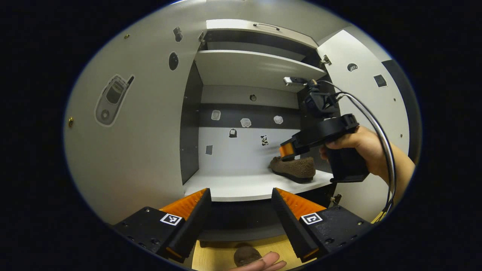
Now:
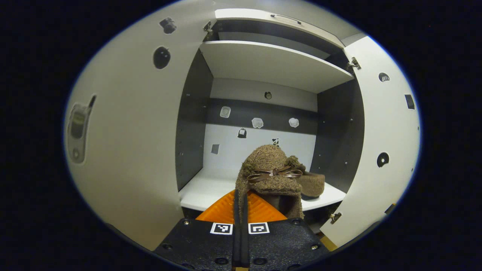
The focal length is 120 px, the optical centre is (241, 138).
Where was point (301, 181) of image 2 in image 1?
[292, 165]
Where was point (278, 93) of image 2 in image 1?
[261, 95]
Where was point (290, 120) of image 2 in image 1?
[275, 118]
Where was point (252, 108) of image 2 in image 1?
[240, 110]
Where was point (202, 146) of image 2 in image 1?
[197, 148]
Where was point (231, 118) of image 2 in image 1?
[221, 120]
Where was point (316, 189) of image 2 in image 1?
[308, 170]
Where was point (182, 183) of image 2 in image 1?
[183, 180]
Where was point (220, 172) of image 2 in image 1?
[216, 170]
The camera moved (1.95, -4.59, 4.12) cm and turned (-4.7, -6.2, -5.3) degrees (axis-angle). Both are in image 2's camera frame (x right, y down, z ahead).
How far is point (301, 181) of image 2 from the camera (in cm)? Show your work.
In image 1: (292, 165)
Lens distortion: too large to triangulate
Depth ≈ 26.4 cm
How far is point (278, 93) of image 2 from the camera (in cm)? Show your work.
In image 1: (261, 95)
Lens distortion: too large to triangulate
Depth ≈ 45.0 cm
